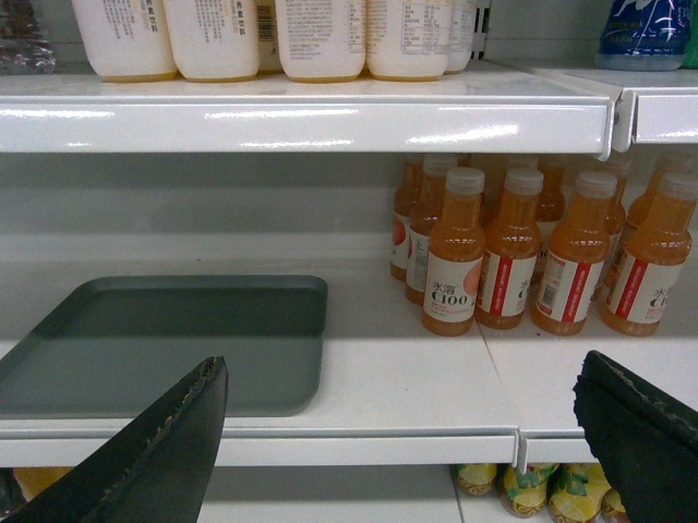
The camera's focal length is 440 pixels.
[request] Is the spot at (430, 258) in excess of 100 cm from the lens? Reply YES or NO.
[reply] NO
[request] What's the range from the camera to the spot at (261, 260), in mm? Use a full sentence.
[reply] The distance from the camera to the spot at (261, 260) is 669 mm.
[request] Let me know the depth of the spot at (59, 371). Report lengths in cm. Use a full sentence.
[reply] The depth of the spot at (59, 371) is 46.3 cm.
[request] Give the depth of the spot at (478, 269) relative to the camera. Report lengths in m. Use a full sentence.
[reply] The camera is separated from the spot at (478, 269) by 0.479 m.
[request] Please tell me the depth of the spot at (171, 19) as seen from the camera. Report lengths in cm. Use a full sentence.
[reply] The depth of the spot at (171, 19) is 29.9 cm.
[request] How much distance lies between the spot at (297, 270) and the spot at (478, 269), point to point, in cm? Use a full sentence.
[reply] The real-world distance between the spot at (297, 270) and the spot at (478, 269) is approximately 27.8 cm.
